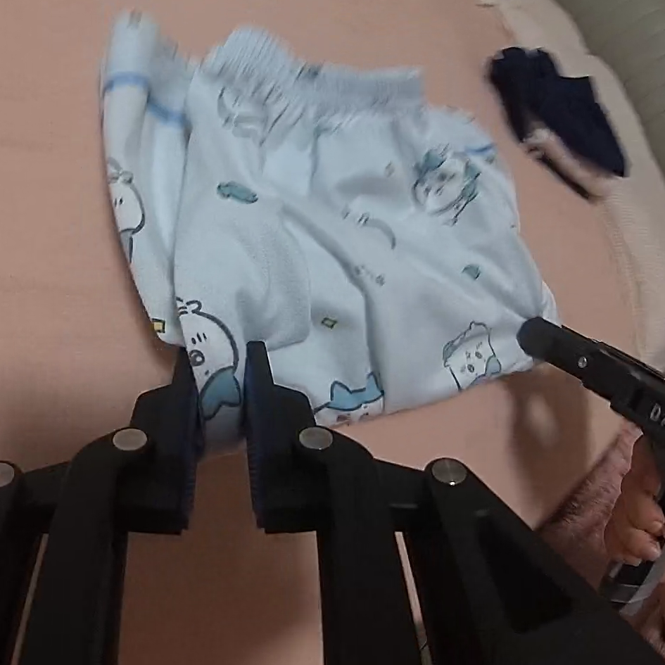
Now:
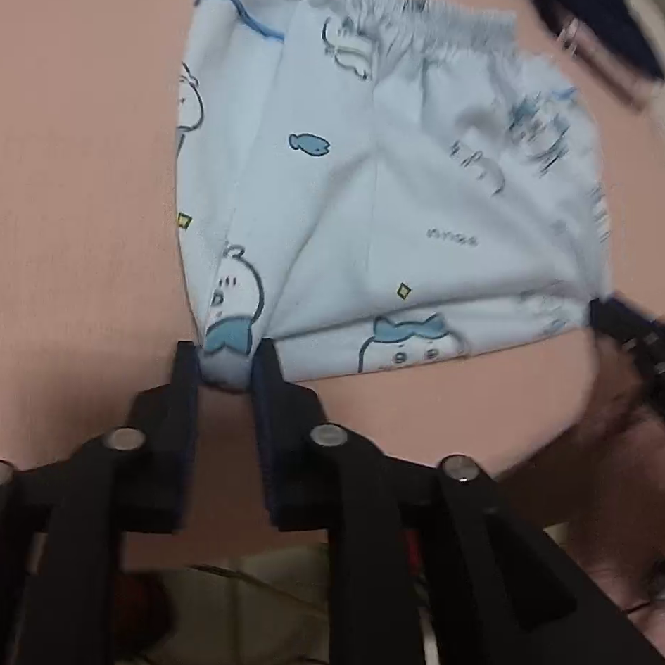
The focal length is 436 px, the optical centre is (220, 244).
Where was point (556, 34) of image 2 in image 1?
[521, 136]
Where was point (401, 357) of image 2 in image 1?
hidden
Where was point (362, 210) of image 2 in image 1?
hidden
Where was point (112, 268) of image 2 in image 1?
hidden
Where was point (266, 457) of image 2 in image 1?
on the gripper
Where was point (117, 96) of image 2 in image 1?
[77, 330]
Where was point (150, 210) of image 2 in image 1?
hidden
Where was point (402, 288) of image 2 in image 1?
hidden
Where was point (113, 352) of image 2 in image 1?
hidden
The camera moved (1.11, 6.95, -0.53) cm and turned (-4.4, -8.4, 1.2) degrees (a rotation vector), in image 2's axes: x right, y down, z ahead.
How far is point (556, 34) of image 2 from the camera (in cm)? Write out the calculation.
Match in image 1: (521, 136)
Lens distortion: too large to triangulate
Estimated depth ≈ 29.5 cm
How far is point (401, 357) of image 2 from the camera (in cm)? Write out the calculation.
Match in image 1: hidden, so can't triangulate
Estimated depth ≈ 13.1 cm
